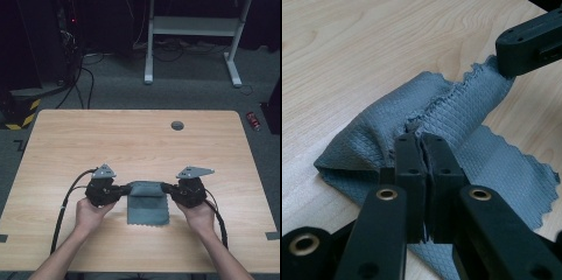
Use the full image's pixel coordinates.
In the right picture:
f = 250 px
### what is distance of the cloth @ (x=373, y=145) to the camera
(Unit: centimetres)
The camera is 11.2 cm from the cloth @ (x=373, y=145).

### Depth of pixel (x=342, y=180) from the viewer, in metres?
Approximately 0.148 m.

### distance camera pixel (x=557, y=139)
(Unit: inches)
Somewhere near 9.7 in.

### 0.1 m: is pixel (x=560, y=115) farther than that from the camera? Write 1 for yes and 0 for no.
1

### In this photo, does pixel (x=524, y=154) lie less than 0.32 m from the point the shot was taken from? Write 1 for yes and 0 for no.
1

